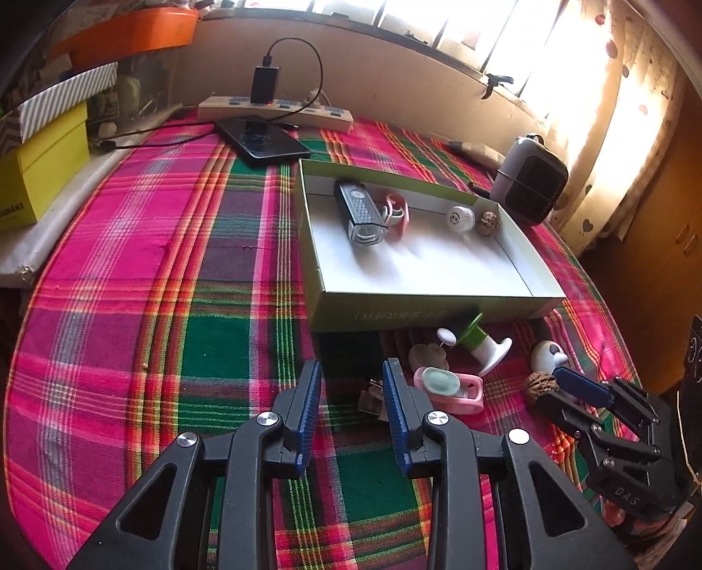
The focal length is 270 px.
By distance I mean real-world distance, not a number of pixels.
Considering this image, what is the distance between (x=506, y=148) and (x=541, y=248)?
44.3 centimetres

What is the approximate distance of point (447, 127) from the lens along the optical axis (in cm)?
53.7

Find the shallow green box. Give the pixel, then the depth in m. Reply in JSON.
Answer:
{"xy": [420, 307], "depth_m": 0.146}

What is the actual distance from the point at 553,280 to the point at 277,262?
0.839ft

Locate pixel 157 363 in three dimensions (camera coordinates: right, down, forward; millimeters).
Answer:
(-100, 34, 112)

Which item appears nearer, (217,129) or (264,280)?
(264,280)

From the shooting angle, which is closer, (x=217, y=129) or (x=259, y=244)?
(x=259, y=244)

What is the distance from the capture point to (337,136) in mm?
355

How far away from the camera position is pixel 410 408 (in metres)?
0.08

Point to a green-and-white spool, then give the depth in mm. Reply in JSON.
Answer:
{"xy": [485, 344], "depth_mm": 151}

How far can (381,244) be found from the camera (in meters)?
0.21

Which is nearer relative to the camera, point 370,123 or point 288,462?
point 288,462

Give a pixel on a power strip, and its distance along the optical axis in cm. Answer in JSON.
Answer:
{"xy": [274, 109], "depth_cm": 32.6}

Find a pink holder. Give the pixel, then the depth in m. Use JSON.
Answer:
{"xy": [452, 387], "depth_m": 0.127}

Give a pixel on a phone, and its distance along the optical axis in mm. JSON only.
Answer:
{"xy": [263, 140], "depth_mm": 268}

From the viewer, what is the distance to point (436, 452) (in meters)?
0.07

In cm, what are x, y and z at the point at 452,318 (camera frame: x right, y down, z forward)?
(6.6, 1.3, 16.7)

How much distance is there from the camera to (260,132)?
28.3 cm

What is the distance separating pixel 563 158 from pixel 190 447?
0.77 meters

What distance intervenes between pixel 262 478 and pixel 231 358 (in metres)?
0.09

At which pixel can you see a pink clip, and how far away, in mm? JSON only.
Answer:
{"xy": [397, 210], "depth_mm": 227}

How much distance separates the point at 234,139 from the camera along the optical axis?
0.26 meters

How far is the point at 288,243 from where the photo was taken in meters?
0.19
